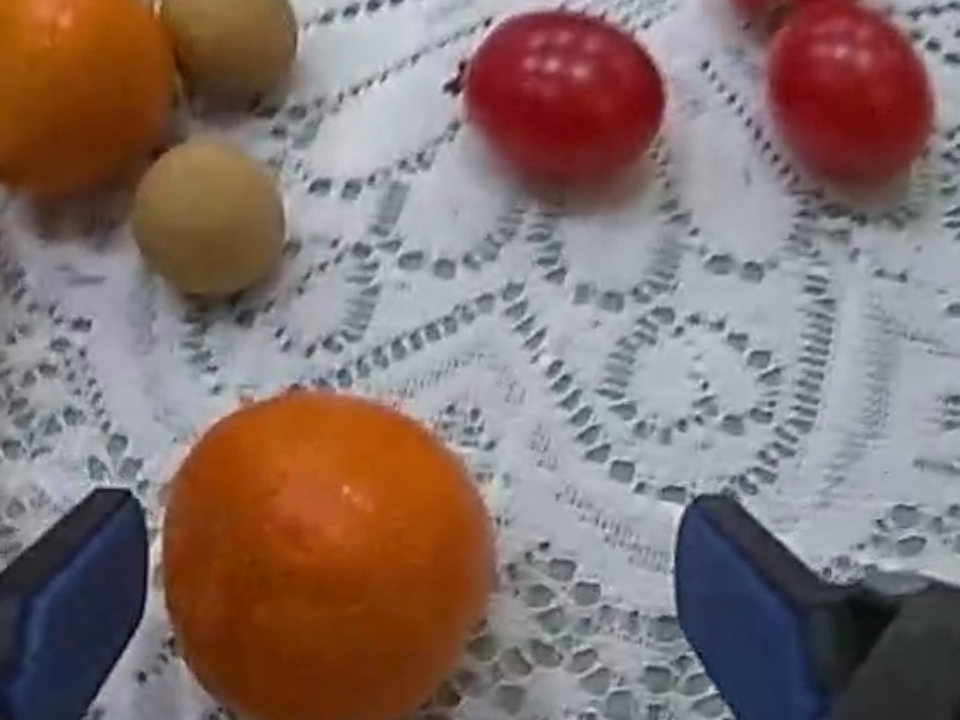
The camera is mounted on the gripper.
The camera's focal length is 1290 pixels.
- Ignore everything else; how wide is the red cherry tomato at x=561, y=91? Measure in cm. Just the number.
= 3.3
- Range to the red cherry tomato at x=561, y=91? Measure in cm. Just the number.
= 21.4
